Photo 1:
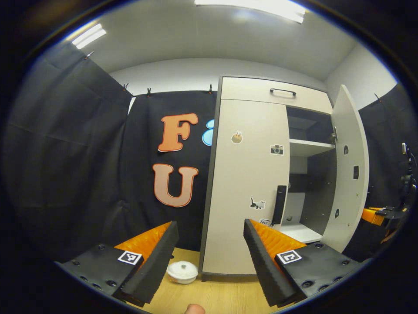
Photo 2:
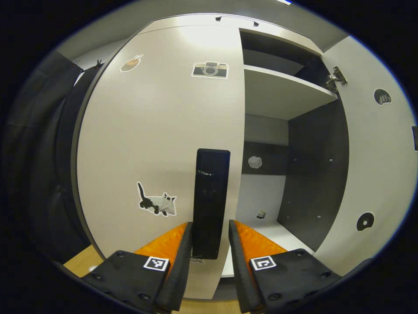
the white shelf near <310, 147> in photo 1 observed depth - 47 centimeters
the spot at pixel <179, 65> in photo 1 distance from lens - 142 centimeters
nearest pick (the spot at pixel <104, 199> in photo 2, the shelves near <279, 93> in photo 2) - the spot at pixel <104, 199> in photo 2
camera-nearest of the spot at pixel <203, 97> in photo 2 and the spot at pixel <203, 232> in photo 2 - the spot at pixel <203, 232> in photo 2
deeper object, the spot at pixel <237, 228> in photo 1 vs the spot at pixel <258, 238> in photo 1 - the spot at pixel <237, 228> in photo 1
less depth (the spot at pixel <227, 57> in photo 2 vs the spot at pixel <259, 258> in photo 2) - the spot at pixel <259, 258> in photo 2
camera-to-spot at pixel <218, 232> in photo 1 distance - 41 centimeters
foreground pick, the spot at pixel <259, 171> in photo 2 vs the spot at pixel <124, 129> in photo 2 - the spot at pixel <124, 129> in photo 2
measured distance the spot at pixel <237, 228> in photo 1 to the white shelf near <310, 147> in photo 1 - 47 centimeters
